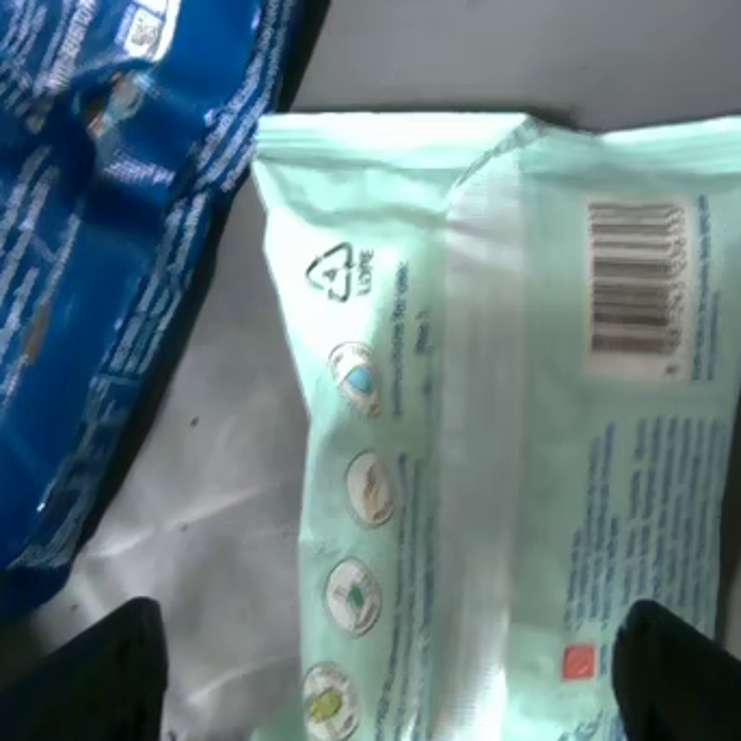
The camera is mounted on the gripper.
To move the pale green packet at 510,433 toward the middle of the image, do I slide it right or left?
left

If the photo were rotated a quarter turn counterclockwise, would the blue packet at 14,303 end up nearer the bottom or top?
bottom

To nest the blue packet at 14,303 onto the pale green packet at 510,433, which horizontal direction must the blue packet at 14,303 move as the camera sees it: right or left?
right

